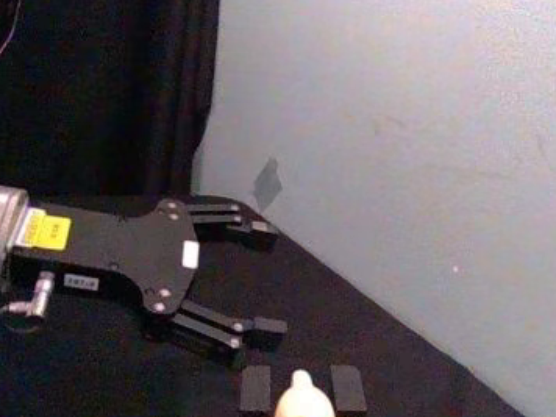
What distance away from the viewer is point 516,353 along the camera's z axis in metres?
0.497

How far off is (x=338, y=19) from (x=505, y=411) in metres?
0.432

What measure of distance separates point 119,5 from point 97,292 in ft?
2.219

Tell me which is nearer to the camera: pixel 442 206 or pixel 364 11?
pixel 442 206

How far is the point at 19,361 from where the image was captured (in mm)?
445

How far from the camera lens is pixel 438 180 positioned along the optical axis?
0.562 meters

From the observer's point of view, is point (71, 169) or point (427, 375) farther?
point (71, 169)

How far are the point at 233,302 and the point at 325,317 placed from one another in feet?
0.290

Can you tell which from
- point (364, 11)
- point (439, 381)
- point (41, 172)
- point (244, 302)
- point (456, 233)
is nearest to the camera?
point (439, 381)

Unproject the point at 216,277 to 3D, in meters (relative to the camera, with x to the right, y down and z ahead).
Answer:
(-0.064, 0.071, 0.637)

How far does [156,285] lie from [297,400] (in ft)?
0.612

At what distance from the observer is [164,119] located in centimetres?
94.0

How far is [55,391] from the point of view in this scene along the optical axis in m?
0.420

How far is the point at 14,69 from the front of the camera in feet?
2.777

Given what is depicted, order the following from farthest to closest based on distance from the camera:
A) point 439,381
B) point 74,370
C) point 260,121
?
point 260,121 → point 439,381 → point 74,370

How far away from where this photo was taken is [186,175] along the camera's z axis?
3.280 feet

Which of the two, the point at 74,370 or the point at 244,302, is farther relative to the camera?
the point at 244,302

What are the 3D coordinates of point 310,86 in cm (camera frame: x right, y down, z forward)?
(3.8, -14.5, 72.9)

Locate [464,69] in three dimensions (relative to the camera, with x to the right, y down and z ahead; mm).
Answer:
(161, -120, 530)

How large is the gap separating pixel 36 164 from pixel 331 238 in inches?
18.65

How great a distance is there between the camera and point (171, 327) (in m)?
0.315

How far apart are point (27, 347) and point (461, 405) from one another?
1.097 feet

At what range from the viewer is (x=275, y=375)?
48.2 cm
